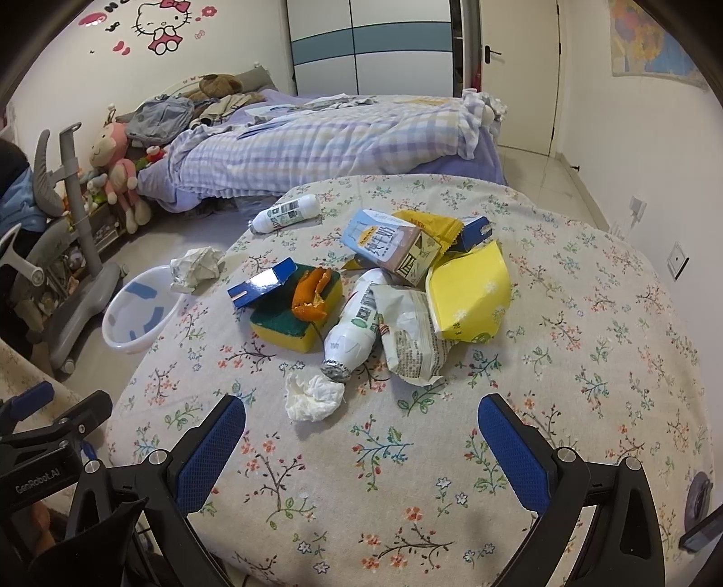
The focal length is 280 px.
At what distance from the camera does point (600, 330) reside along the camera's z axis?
238mm

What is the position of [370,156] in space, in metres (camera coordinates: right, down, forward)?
(0.013, -0.332, 0.501)

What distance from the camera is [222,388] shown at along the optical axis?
22.7cm

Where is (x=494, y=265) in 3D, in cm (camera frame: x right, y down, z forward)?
(10.4, -4.3, 20.3)

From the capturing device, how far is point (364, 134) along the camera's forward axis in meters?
0.520

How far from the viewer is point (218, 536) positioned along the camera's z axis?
0.138m

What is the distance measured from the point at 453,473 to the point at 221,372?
0.220 meters

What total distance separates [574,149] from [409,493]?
2607mm

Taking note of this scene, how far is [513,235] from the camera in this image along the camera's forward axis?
0.355 metres

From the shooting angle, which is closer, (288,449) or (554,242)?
(288,449)

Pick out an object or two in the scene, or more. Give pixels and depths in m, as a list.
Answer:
- floral-cloth table (452, 474): 0.167 m
- sponge (291, 321): 0.236 m
- blue box (262, 282): 0.235 m
- milk carton (389, 246): 0.252 m
- capless white bottle (357, 330): 0.221 m
- printed wrapper (411, 339): 0.220 m

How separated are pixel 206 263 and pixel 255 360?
0.179 meters

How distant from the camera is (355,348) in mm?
215

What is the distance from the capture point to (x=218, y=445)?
0.081 meters

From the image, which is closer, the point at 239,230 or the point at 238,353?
the point at 238,353

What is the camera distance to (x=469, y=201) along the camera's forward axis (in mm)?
404

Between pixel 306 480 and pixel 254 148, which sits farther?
pixel 254 148

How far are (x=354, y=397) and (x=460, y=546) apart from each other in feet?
0.467
